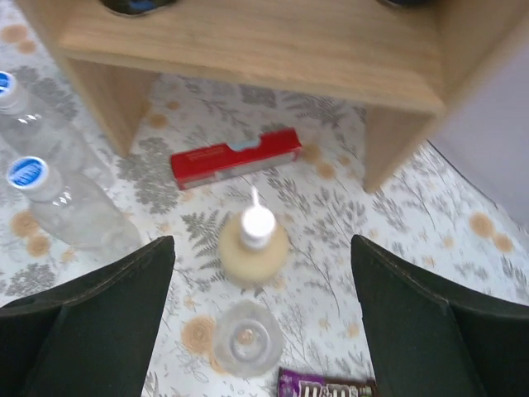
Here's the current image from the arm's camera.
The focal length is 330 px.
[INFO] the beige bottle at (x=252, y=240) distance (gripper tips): 147 mm
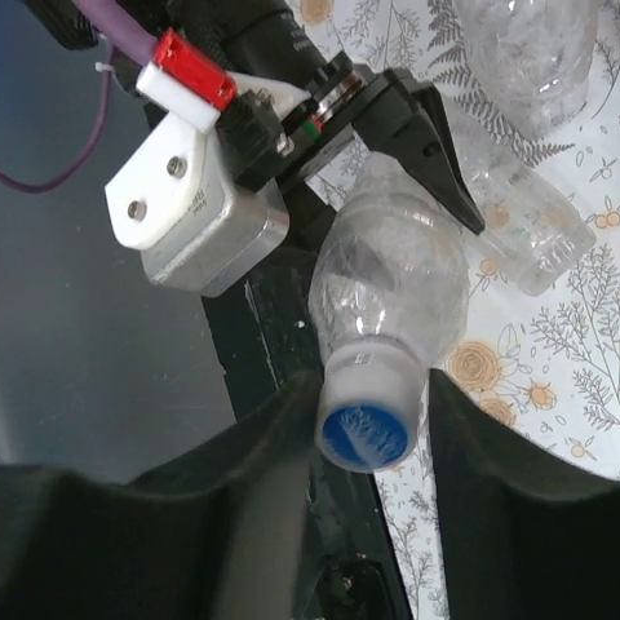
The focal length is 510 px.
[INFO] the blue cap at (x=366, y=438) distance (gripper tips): 18 mm
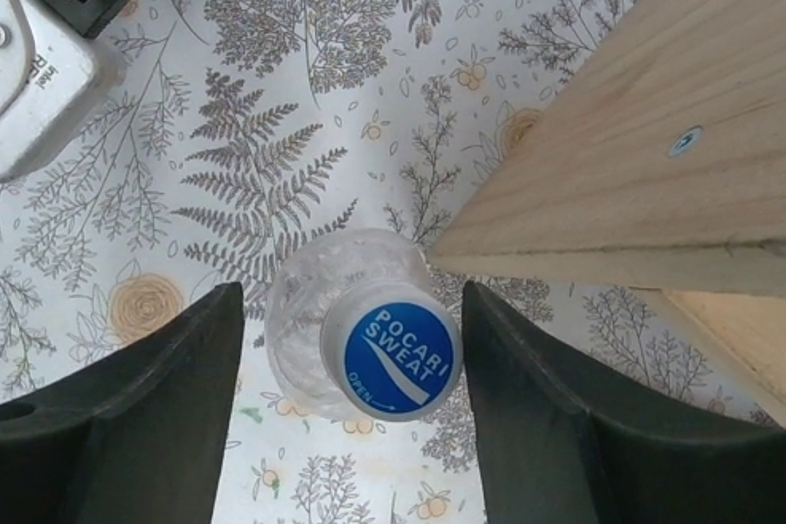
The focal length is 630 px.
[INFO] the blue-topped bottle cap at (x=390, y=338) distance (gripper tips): 17 mm
